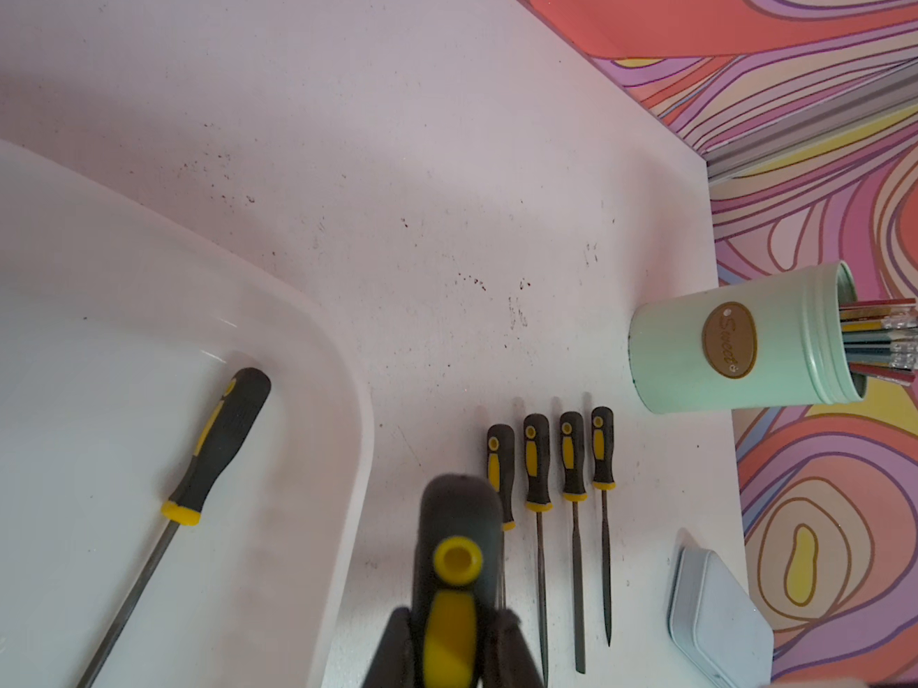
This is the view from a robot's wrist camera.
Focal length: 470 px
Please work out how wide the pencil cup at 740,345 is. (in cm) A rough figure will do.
10 centimeters
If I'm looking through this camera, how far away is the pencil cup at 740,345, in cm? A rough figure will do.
37 centimeters
